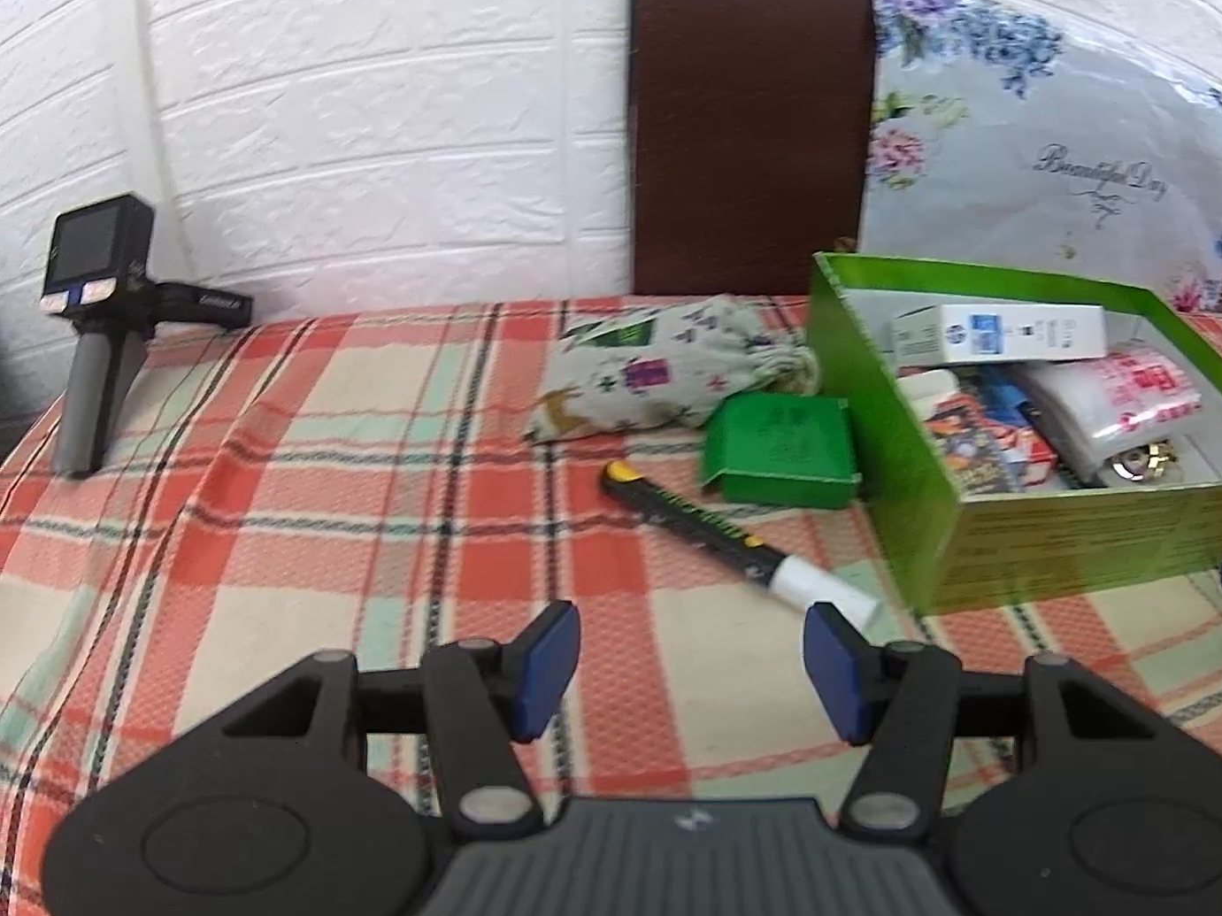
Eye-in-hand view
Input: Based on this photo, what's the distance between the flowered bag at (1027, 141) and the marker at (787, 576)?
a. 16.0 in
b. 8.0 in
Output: a.
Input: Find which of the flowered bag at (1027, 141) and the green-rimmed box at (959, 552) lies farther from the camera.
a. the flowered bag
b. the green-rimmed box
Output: a.
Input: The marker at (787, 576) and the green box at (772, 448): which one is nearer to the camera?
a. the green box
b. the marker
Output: b.
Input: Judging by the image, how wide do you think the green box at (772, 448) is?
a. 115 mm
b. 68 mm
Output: b.
